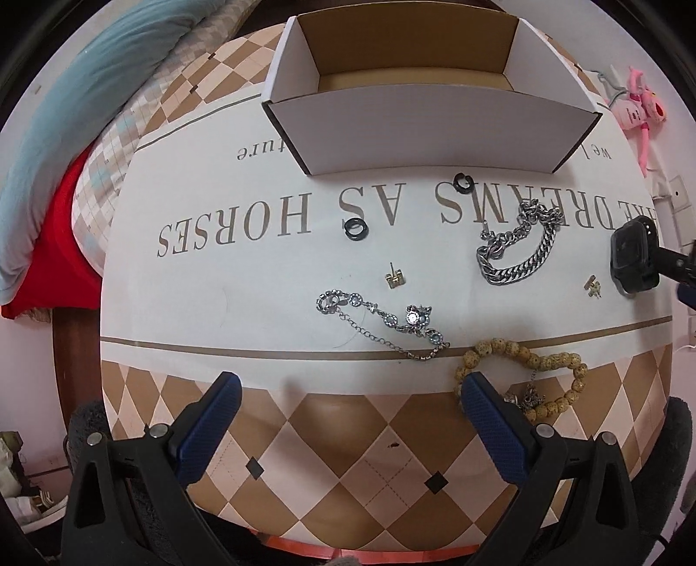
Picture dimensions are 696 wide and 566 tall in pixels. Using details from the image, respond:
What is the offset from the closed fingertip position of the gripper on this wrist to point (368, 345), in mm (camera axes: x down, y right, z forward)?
(-8, 11, 15)

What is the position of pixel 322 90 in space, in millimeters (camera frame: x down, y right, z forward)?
(-168, -23, 171)

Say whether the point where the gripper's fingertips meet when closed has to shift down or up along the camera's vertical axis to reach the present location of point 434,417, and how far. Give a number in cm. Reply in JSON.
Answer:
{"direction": "down", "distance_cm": 3.3}

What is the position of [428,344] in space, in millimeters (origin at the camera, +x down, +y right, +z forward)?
(26, 43, 140)

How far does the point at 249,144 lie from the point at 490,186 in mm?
182

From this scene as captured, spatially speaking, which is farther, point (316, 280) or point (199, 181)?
point (199, 181)

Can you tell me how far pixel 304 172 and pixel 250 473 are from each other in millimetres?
209

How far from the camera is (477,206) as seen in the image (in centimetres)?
14.3

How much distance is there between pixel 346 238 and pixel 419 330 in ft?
0.220

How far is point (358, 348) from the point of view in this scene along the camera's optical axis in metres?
0.146

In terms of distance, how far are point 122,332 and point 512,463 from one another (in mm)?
295

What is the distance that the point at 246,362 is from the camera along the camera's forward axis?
0.157m

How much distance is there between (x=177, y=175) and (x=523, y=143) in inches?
10.79

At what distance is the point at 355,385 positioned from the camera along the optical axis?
0.144m

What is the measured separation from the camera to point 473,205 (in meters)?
0.144

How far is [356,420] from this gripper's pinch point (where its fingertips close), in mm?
38

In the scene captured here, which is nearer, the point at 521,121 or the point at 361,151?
the point at 521,121

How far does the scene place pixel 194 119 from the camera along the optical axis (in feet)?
0.658

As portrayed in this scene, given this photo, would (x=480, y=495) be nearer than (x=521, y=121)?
No

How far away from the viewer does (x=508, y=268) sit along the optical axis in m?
0.134

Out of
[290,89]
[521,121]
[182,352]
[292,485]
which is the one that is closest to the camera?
[521,121]

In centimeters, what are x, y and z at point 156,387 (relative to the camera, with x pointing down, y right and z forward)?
(7.6, -16.0, 17.0)

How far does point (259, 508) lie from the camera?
5.65 inches

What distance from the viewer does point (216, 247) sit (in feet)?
0.562

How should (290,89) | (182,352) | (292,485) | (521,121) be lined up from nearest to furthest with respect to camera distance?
(521,121), (290,89), (292,485), (182,352)

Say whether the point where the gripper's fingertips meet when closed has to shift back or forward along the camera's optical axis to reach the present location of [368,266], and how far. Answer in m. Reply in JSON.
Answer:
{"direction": "forward", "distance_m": 0.020}

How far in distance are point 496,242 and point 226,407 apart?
0.537 feet
